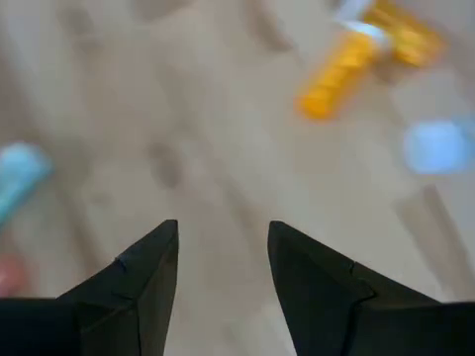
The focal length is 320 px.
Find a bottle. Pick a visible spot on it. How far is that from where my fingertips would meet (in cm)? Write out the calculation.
Where the fingertips would meet: pixel (229, 236), depth: about 11.0 cm
Bottle: pixel (363, 47), depth: about 20.3 cm
Forward = object depth - fingertip depth = 20.3 - 11.0 = 9.3 cm
Right of the fingertips: about 9.4 cm
Down from the fingertips: about -10.4 cm
Total distance = sqrt(forward^2 + right^2 + down^2) = sqrt(9.3^2 + 9.4^2 + (-10.4)^2) = 16.8 cm
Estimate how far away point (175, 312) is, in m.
0.199
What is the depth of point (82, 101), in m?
0.222
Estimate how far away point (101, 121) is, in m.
0.219
